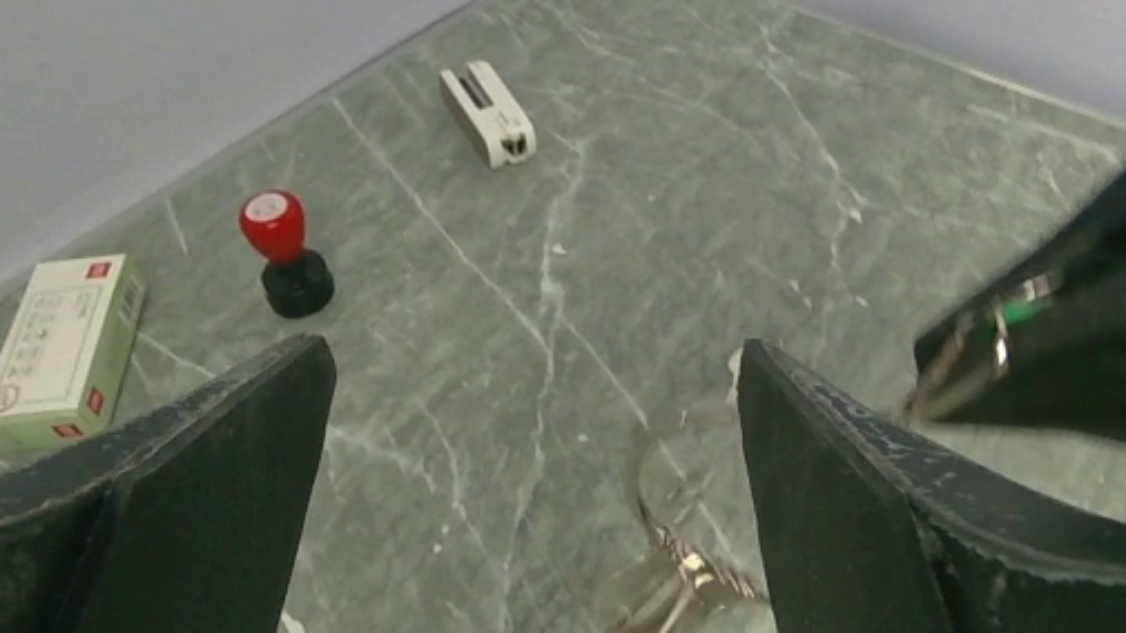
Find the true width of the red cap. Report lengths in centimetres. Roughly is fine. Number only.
3
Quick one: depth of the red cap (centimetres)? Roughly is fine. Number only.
48
